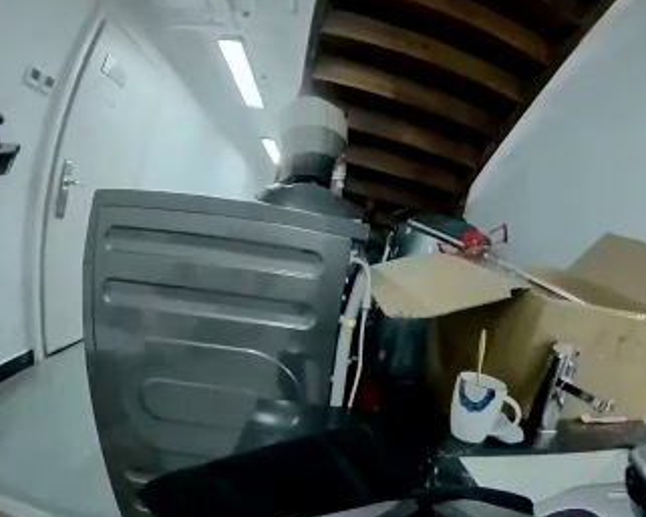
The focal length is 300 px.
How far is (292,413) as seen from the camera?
406mm

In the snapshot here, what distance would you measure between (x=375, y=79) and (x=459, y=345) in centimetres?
170.6

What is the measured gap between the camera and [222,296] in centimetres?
56.8

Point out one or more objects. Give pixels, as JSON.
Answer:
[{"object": "black bag", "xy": [286, 485]}]

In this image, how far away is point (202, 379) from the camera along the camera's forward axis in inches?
22.34

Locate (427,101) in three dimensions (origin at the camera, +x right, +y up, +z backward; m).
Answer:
(0.563, 0.983, -1.786)

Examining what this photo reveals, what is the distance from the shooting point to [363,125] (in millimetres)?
2015

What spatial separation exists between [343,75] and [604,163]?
1.47 meters

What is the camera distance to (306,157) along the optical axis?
5.193 feet

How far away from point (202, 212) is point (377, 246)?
1.77 meters

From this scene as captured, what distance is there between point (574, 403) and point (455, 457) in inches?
14.36

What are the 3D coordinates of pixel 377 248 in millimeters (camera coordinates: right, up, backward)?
(383, 80, -2240)

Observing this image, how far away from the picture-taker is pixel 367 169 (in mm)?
2330

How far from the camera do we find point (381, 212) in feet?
8.33

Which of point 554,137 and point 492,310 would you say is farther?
point 554,137

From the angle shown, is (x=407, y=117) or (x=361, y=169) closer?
(x=407, y=117)

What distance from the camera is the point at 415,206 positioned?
246.8 centimetres

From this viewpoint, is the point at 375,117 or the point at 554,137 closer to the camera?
the point at 554,137
